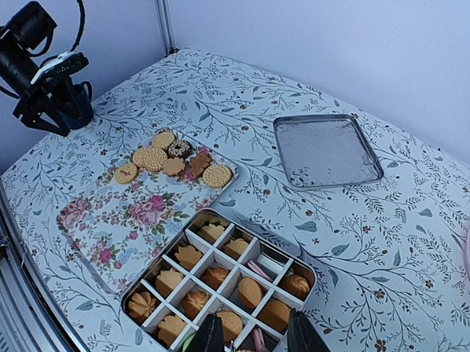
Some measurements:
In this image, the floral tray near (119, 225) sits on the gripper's left.
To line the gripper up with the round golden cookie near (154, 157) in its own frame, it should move 7.0 inches left and 2.4 inches down.
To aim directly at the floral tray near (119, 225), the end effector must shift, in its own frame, down.
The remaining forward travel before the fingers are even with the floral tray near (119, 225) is 10.7 inches.
